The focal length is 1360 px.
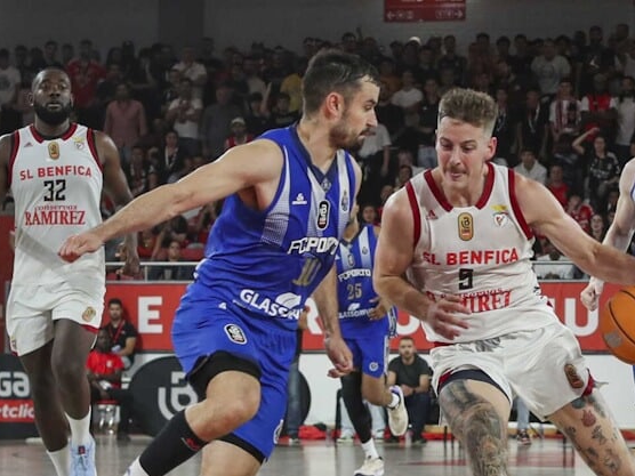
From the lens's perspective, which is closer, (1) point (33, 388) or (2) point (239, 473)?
(2) point (239, 473)

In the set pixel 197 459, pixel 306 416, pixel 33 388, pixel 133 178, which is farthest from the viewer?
pixel 133 178

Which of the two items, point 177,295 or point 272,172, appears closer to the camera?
point 272,172

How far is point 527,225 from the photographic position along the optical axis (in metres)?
6.01

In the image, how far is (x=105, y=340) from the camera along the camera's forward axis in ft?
51.2

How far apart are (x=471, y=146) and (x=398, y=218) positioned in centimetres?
46

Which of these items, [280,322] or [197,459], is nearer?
[280,322]

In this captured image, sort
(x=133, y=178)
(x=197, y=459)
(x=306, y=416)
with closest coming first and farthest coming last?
(x=197, y=459) < (x=306, y=416) < (x=133, y=178)

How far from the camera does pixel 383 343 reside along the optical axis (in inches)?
456

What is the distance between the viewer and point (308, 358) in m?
15.6

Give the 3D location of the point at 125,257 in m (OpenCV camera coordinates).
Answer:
(-1.14, 0.11, 8.12)

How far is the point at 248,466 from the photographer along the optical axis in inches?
219

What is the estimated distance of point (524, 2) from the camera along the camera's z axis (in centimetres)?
2330

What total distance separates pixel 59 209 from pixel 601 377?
854cm

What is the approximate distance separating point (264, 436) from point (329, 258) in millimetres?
822

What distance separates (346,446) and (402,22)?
1115 centimetres

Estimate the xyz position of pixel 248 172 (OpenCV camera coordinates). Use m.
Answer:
(-0.28, -0.26, 5.47)

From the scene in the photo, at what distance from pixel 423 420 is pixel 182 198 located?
988cm

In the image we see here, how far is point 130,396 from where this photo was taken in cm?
1554

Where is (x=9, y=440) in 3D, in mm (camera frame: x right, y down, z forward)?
(-3522, 2314, 15748)

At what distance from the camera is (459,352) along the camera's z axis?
5983mm

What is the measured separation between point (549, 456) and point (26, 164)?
21.7ft

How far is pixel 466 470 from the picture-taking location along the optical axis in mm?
11317
